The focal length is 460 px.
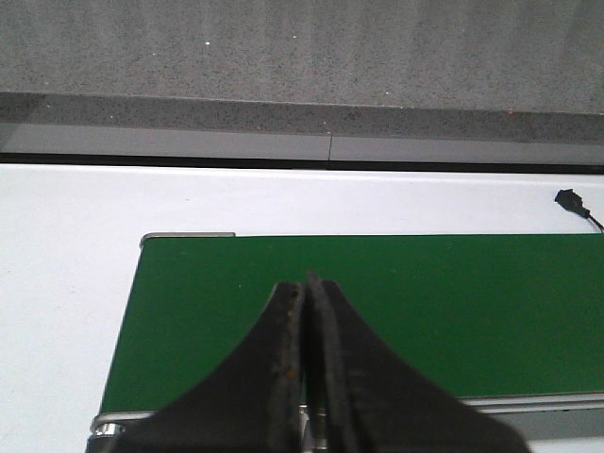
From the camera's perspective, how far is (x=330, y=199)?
55.3 cm

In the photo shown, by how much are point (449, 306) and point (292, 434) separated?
0.323 meters

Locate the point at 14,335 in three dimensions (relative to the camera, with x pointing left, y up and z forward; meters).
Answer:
(0.244, -0.110, 0.394)

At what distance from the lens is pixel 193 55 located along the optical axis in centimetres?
60.2

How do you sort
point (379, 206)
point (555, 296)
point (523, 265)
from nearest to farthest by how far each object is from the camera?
point (555, 296), point (523, 265), point (379, 206)

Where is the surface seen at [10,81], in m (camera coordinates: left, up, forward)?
(0.326, 0.139, 0.521)

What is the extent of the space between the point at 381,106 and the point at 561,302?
0.277 m

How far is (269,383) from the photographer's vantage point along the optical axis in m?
0.070

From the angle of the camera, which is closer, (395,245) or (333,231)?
(395,245)

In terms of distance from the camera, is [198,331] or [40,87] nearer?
[198,331]

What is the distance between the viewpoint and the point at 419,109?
53.7cm

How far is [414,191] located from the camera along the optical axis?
0.573 meters

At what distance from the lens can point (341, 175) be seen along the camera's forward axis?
59.0 cm

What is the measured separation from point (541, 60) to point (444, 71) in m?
0.156

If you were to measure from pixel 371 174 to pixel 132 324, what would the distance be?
358 mm

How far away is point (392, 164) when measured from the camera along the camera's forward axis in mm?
609

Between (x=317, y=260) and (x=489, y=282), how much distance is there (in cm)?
14.1

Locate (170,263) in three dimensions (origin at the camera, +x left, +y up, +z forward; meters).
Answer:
(0.107, -0.047, 0.375)

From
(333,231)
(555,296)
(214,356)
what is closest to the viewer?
(214,356)

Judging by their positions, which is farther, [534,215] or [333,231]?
[534,215]

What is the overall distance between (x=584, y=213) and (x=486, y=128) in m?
0.151

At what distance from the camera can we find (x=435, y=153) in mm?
597

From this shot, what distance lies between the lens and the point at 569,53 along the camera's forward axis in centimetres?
67.8
